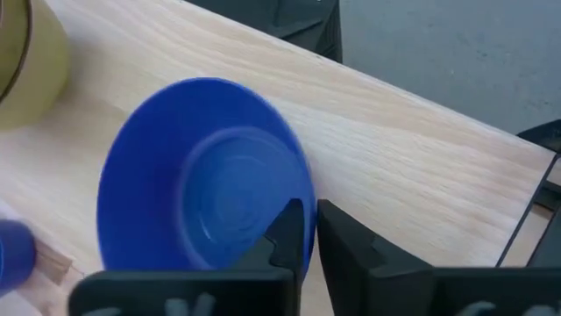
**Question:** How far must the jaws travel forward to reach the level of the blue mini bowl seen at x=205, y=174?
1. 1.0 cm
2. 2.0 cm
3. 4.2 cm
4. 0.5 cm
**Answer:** 3

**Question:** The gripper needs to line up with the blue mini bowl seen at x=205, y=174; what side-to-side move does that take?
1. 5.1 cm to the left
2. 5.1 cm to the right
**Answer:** 1

